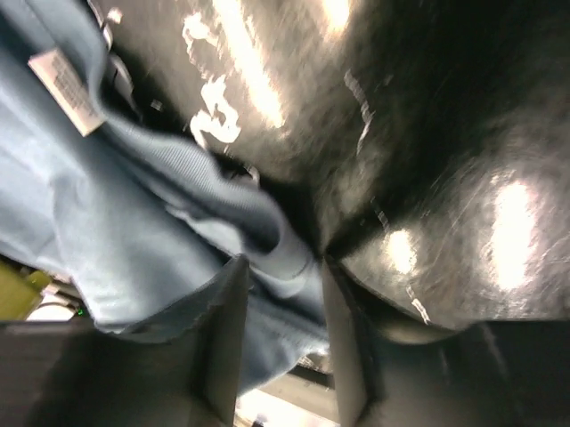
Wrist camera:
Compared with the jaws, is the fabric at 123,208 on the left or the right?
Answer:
left
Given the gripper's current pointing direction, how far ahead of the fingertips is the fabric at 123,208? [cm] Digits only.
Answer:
1.0
